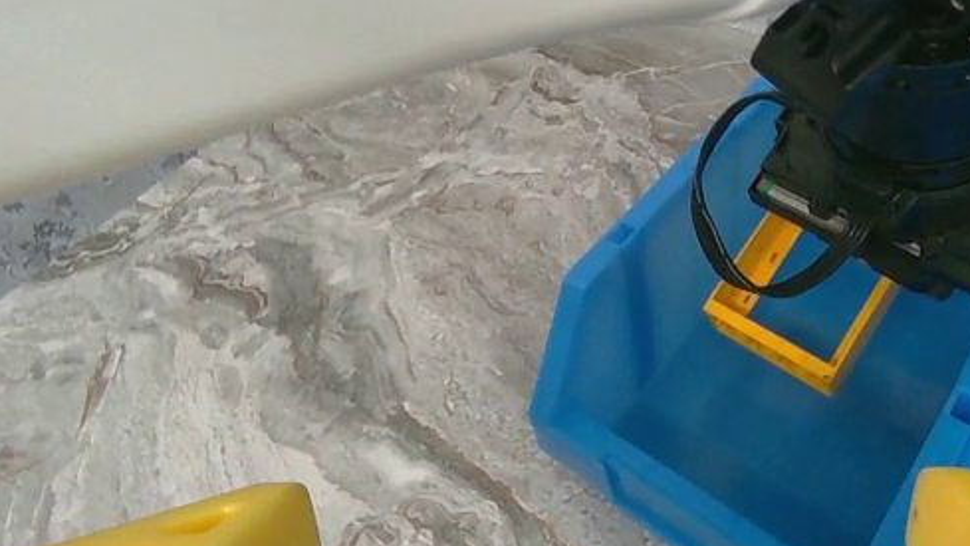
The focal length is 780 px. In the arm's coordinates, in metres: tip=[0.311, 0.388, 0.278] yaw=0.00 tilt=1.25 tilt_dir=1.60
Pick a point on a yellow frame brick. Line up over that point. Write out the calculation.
Yellow frame brick: pixel (770, 338)
Where the gripper would land: below the image
Offset right in the image ~ 0.057 m
Offset up in the image ~ 0.180 m
Image right, in the arm's axes = (cos(yaw), sin(yaw)) = (cos(0.00), sin(0.00)) = (1.000, 0.000)
Image up, in the arm's axes = (-sin(yaw), cos(yaw)) = (0.000, 1.000)
Move = offset right * image right + offset up * image up = 0.057 * (1.000, 0.000) + 0.180 * (0.000, 1.000) = (0.057, 0.180) m
New position = tip + move = (0.311, 0.388) + (0.057, 0.180) = (0.368, 0.568) m
Distance to move = sqrt(0.057**2 + 0.180**2) = 0.189 m
Already lined up (within 0.02 m)? 0.189 >= 0.02, so no
